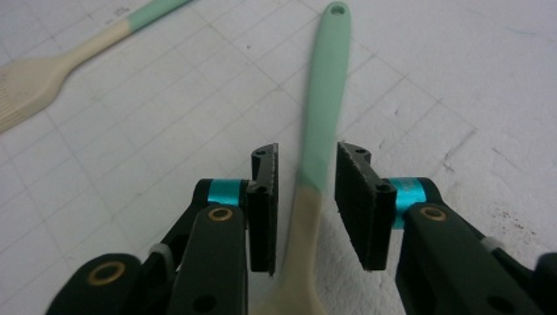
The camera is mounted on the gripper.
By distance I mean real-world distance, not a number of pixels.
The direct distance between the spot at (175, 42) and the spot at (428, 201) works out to 5.7 in.
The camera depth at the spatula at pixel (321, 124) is 5.1 in.
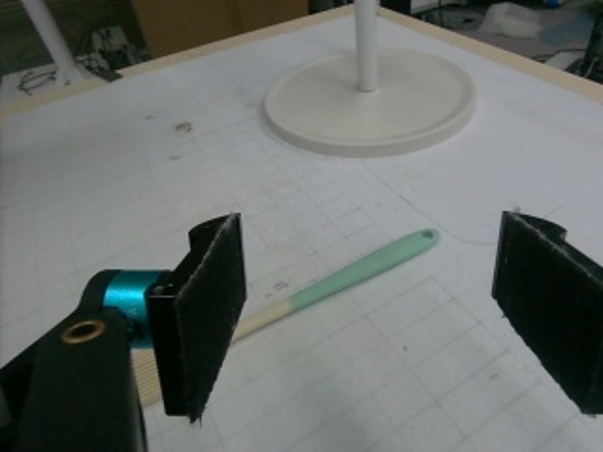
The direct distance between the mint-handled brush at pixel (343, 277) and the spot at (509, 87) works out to 11.5 in.
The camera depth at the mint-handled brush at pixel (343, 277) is 9.6 in.
